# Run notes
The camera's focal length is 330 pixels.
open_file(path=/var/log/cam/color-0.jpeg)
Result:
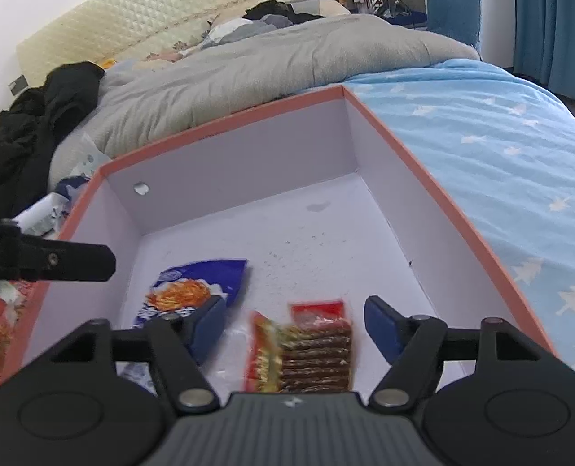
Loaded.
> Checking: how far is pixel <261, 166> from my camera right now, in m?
0.385m
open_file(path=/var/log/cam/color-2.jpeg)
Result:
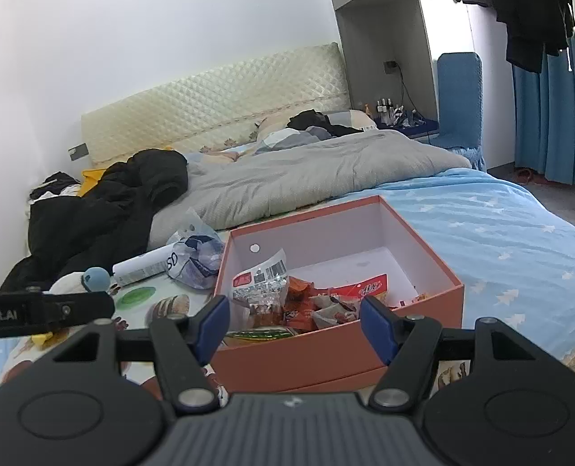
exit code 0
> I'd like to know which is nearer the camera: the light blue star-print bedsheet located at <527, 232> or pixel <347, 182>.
the light blue star-print bedsheet located at <527, 232>
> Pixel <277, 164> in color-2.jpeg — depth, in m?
1.157m
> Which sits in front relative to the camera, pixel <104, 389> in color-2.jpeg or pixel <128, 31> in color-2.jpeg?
pixel <104, 389> in color-2.jpeg
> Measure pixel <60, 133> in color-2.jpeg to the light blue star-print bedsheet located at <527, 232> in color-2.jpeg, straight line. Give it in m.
2.648m
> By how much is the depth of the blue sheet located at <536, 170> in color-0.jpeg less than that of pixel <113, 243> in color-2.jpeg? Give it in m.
0.527m
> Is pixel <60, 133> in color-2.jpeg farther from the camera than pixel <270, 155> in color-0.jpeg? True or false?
true
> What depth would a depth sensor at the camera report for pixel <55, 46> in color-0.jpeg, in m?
1.332m
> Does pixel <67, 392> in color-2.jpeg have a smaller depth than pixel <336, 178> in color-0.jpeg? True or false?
true
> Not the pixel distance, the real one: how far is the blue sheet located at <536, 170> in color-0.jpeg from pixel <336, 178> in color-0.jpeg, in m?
0.261m
